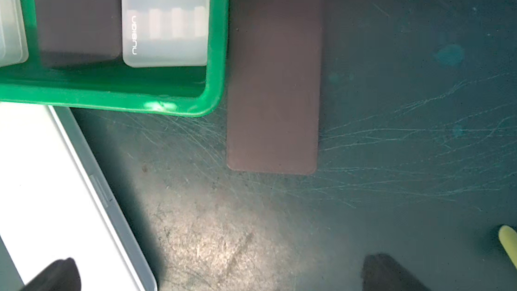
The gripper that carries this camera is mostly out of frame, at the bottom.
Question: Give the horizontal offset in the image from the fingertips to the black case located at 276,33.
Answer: right: 4.2 centimeters

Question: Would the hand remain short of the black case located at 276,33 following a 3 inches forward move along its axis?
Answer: yes

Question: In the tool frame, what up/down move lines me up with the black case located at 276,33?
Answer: up: 3.0 centimeters

